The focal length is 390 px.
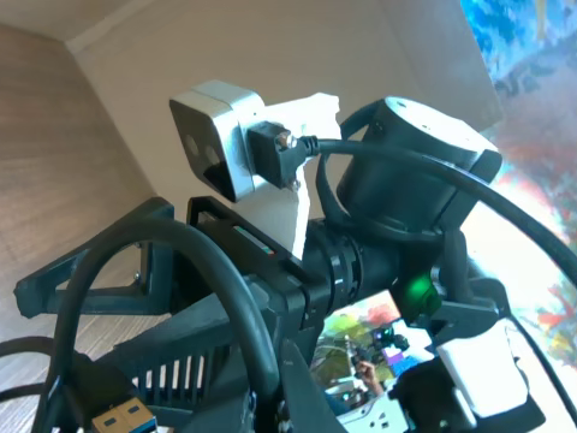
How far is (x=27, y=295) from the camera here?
0.523 ft

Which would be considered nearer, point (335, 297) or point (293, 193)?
point (293, 193)

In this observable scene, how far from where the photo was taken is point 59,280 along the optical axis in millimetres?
167

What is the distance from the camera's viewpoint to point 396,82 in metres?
0.85

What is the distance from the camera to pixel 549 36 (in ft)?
7.15

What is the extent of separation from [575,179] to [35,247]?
2.77 m

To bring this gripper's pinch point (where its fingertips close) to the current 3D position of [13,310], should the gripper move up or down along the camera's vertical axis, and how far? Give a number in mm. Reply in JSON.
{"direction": "down", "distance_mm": 78}

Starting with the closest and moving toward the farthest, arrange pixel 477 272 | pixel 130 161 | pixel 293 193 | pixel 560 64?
1. pixel 293 193
2. pixel 477 272
3. pixel 130 161
4. pixel 560 64

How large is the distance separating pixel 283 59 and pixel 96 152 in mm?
437

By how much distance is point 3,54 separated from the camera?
0.63 meters

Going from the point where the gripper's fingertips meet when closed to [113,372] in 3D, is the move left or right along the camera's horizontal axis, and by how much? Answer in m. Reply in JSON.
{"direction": "left", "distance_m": 0.048}

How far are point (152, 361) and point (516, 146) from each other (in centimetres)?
265.4

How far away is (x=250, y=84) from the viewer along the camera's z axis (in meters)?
0.86

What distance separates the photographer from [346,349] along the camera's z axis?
2.42 m

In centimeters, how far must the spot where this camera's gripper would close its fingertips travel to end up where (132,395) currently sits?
4.8

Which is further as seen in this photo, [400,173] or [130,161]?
[130,161]

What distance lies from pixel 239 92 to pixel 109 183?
2.303 ft

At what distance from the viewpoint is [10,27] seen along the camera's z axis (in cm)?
68.4

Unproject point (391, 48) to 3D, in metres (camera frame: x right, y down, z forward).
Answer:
(0.216, -0.354, 0.832)

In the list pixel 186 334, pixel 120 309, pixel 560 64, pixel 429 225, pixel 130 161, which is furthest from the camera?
pixel 560 64

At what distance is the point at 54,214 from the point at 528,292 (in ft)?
8.99

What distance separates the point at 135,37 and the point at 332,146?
2.778ft

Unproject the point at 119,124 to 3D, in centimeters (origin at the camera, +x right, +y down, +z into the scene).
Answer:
(-40.0, -21.7, 90.1)

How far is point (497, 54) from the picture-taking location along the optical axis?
87.51 inches

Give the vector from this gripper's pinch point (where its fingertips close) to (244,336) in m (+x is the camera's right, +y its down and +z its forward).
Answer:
(-0.002, -0.012, -0.022)

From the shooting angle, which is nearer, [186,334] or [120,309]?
[186,334]

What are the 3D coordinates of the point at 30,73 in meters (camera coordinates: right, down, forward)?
(-0.470, -0.260, 0.682)
